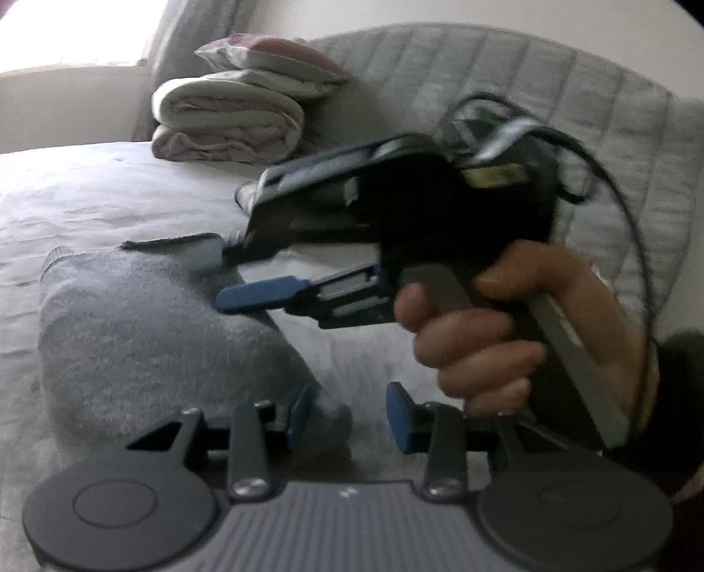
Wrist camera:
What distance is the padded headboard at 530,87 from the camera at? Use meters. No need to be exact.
0.62 m.

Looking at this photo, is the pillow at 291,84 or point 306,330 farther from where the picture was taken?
The pillow at 291,84.

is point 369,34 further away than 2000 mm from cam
No.

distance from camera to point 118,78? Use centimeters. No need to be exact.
145 cm.

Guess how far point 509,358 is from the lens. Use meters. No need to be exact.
0.11 m.

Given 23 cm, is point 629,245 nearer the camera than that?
No.

